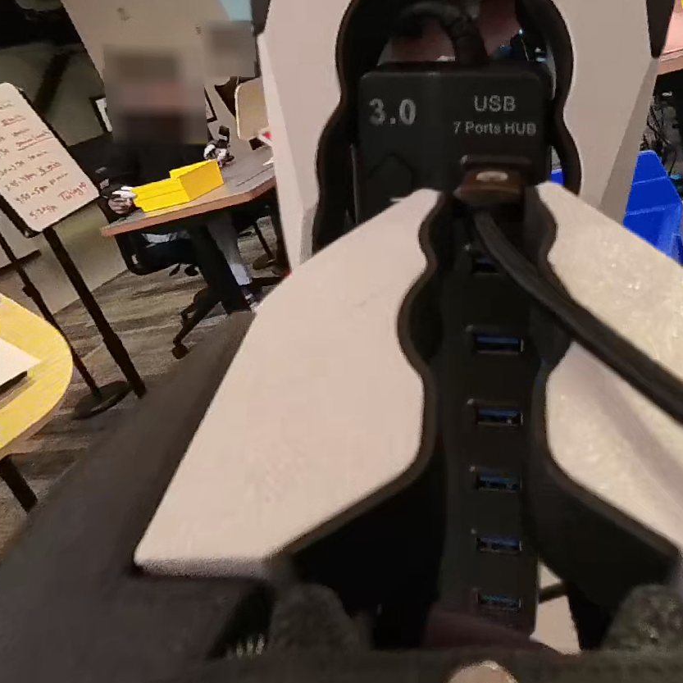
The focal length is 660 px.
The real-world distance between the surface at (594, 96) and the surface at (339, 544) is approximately 11.4 centimeters.
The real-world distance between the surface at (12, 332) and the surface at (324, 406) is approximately 35.5 centimeters.
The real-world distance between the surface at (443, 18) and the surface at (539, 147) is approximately 4.0 centimeters.
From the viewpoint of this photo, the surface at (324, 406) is 8.3 centimeters away.
